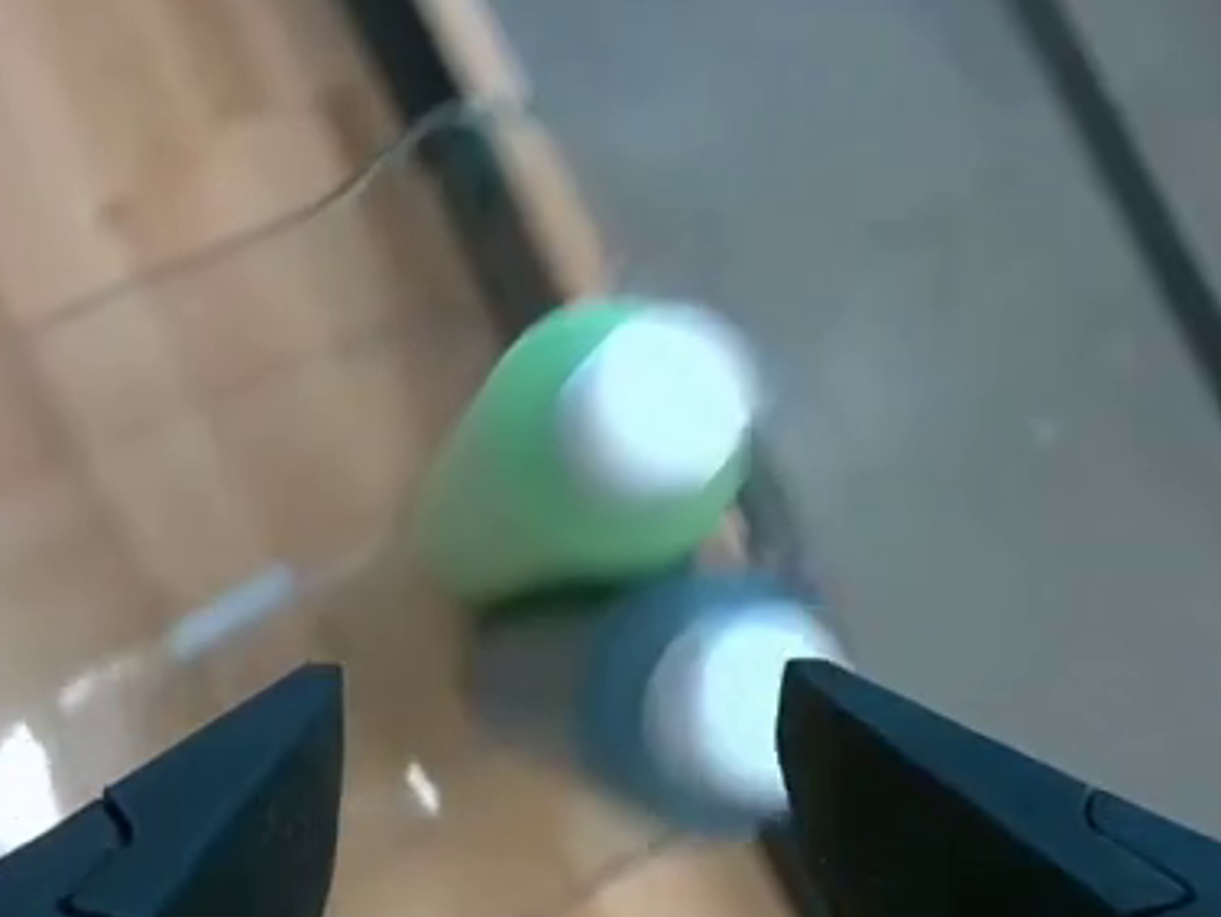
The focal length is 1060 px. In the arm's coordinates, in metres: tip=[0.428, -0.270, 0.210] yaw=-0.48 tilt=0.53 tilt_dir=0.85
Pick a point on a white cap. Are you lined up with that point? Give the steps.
White cap: at (662, 393)
Where the gripper would land: (425, 708)
Error right in the image ~ 0.023 m
Error up in the image ~ 0.049 m
Image right, in the arm's axes = (cos(yaw), sin(yaw)) = (cos(-0.48), sin(-0.48)) = (0.887, -0.462)
Image up, in the arm's axes = (-sin(yaw), cos(yaw)) = (0.462, 0.887)
Move = error right * image right + error up * image up = 0.023 * (0.887, -0.462) + 0.049 * (0.462, 0.887) = (0.043, 0.033) m
Goal = tip + move = (0.428, -0.270) + (0.043, 0.033) = (0.471, -0.237) m
Length of the move = sqrt(0.043**2 + 0.033**2) = 0.054 m
Lined up (within 0.02 m)? 0.054 >= 0.02, so no
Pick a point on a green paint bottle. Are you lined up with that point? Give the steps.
Green paint bottle: at (581, 481)
Where the gripper would land: (425, 708)
Error right in the image ~ 0.014 m
Error up in the image ~ 0.039 m
Image right, in the arm's axes = (cos(yaw), sin(yaw)) = (cos(-0.48), sin(-0.48)) = (0.887, -0.462)
Image up, in the arm's axes = (-sin(yaw), cos(yaw)) = (0.462, 0.887)
Move = error right * image right + error up * image up = 0.014 * (0.887, -0.462) + 0.039 * (0.462, 0.887) = (0.030, 0.028) m
Goal = tip + move = (0.428, -0.270) + (0.030, 0.028) = (0.458, -0.242) m
Length of the move = sqrt(0.030**2 + 0.028**2) = 0.041 m
Lined up (within 0.02 m)? 0.041 >= 0.02, so no
